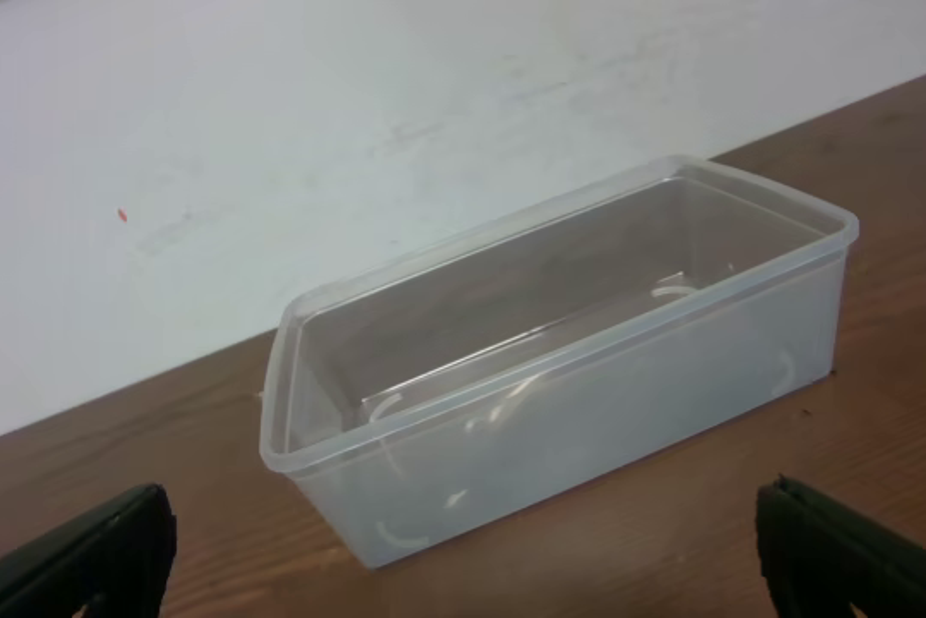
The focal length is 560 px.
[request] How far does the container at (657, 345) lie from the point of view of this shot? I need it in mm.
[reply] 272
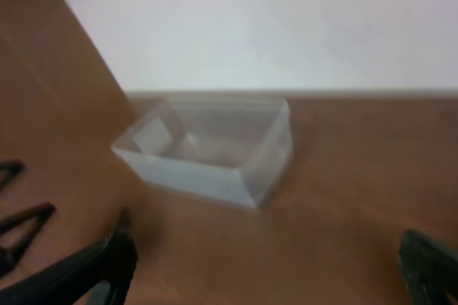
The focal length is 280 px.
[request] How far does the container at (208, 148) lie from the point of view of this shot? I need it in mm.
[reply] 595
